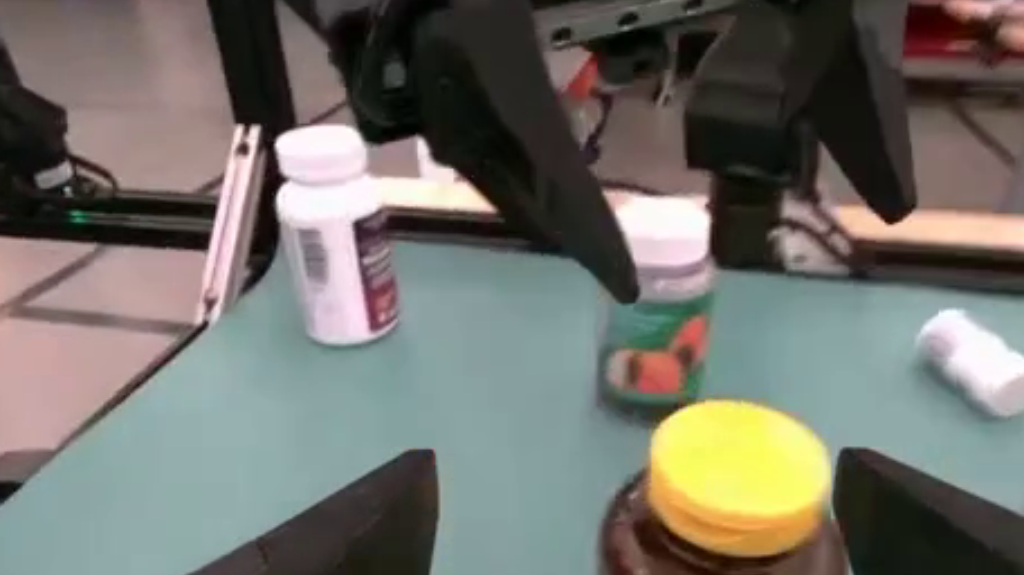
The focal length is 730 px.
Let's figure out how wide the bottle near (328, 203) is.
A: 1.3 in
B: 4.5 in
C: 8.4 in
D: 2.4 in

D

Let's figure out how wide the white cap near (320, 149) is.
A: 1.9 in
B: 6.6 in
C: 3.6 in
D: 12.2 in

A

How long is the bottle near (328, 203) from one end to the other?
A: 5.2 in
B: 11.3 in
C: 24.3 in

A

